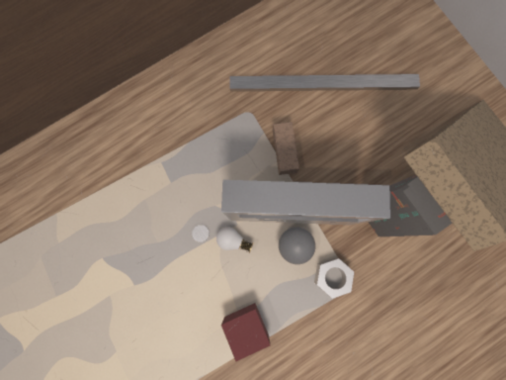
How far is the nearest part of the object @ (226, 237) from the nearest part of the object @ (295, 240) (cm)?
3cm
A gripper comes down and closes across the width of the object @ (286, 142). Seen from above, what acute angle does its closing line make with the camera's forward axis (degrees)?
83°
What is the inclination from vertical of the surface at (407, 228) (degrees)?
0°
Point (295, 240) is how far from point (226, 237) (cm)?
8cm
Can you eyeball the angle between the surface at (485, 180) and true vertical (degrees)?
50°
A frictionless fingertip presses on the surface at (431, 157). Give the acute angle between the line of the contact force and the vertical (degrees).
50°
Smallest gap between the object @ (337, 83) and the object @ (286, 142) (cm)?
5cm
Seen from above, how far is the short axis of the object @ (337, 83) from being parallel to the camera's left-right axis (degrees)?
89°
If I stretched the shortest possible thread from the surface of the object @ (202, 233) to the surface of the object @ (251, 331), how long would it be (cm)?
9cm
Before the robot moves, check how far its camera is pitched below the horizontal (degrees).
81°
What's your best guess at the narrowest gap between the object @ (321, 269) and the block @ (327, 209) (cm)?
4cm
